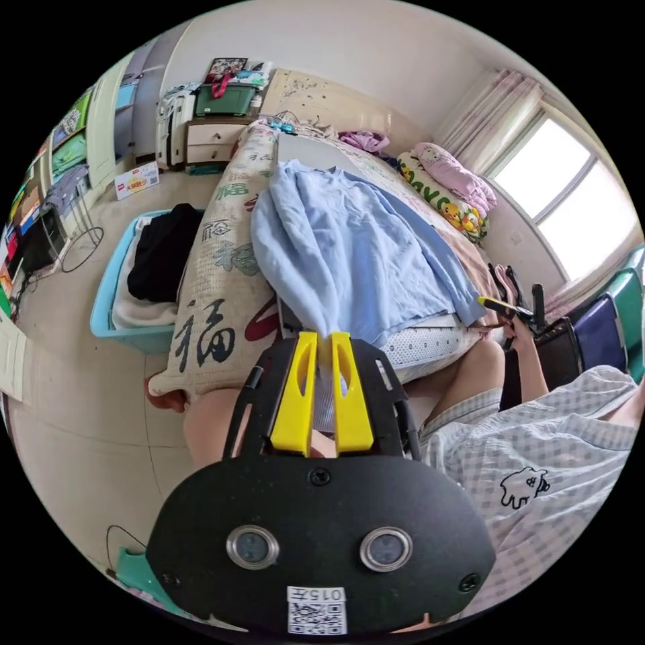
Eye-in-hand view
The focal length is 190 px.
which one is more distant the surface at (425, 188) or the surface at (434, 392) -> the surface at (425, 188)
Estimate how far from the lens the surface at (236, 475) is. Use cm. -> 4.3 cm
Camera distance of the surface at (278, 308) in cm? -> 29.3 cm
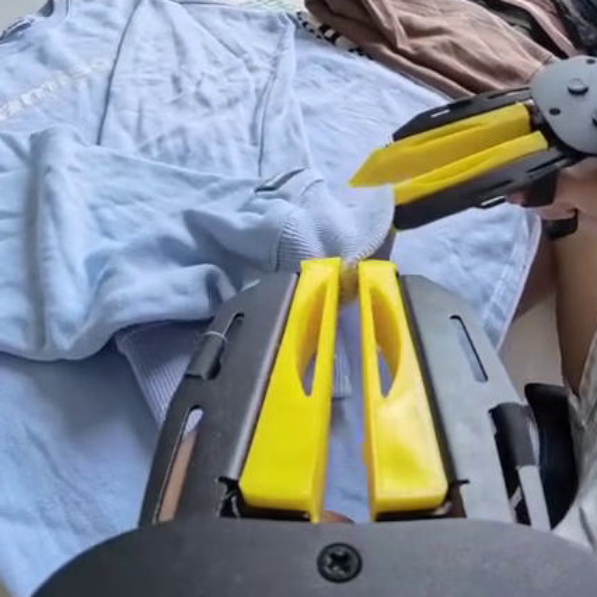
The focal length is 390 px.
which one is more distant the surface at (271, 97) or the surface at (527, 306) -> the surface at (527, 306)
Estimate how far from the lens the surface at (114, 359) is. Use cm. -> 22.4 cm
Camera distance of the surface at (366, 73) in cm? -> 44.7 cm
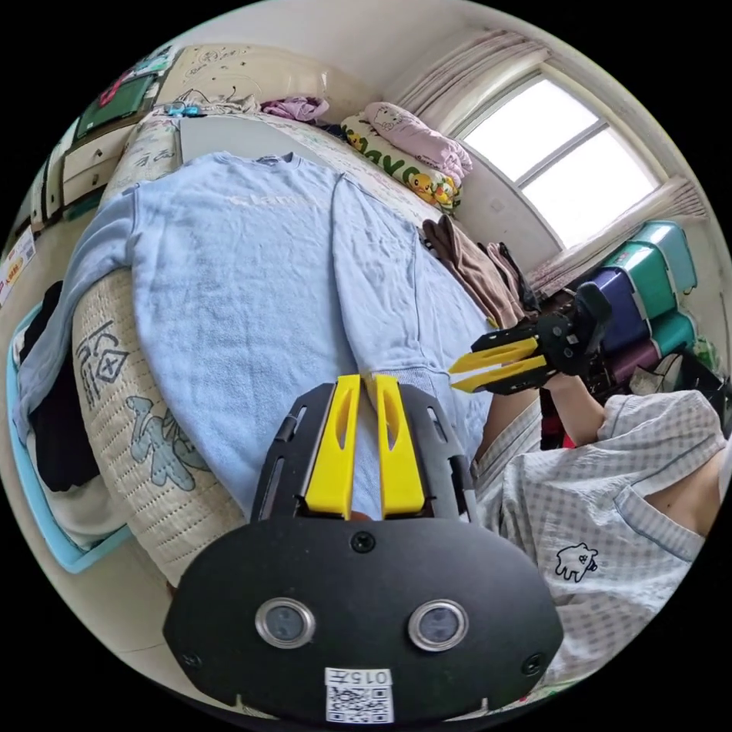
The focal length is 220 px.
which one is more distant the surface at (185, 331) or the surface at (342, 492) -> the surface at (185, 331)
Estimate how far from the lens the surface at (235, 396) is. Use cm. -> 14.4 cm
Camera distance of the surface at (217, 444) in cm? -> 11.9 cm
